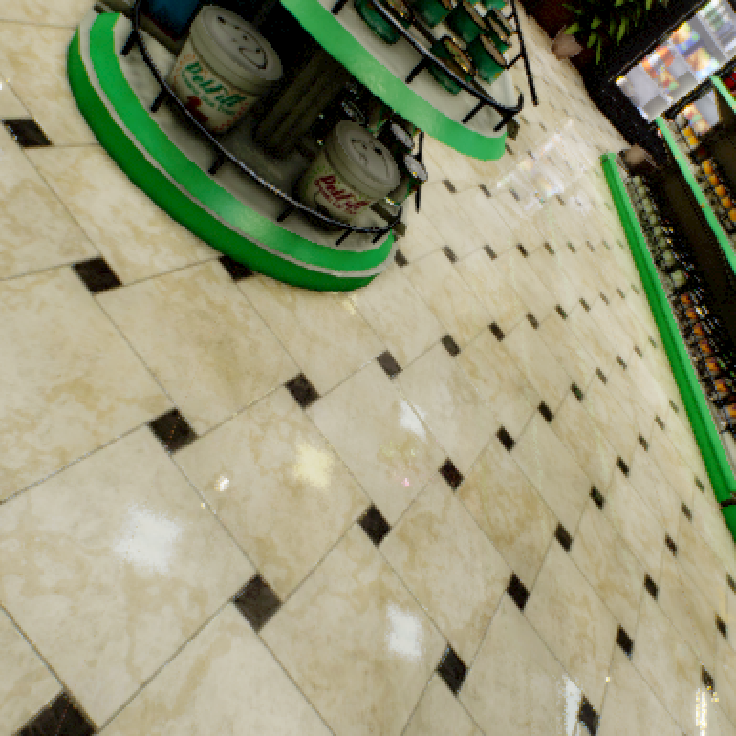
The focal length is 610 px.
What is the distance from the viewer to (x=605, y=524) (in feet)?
8.66

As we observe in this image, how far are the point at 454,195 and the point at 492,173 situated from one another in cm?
79

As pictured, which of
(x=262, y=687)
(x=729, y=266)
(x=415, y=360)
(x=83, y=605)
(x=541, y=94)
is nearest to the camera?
(x=83, y=605)

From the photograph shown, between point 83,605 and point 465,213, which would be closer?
point 83,605

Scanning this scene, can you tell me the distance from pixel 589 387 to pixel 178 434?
2441 millimetres

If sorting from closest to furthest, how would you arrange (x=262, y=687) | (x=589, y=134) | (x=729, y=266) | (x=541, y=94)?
(x=262, y=687), (x=729, y=266), (x=541, y=94), (x=589, y=134)

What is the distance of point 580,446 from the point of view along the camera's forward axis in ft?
9.37

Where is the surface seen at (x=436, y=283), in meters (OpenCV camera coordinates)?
(0.32, -0.38, 2.71)

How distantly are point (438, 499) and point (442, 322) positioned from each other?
0.86 meters

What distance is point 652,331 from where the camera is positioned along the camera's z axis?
465cm

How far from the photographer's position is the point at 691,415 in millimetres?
4149

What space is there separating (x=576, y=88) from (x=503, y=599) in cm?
790

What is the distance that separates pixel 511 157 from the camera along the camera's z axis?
14.5 ft

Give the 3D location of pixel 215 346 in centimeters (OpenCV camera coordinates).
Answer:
(-41, -6, 171)

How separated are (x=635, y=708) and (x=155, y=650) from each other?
5.78 ft

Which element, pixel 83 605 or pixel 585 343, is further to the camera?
pixel 585 343

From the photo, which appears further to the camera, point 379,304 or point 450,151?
point 450,151

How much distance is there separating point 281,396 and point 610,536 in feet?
5.55

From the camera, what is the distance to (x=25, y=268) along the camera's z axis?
4.81 feet

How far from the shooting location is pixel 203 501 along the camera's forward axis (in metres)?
1.46

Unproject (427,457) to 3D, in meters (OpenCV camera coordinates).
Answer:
(0.21, 0.30, 2.07)

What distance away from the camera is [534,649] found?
1.95m

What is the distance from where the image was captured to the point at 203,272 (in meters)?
1.82
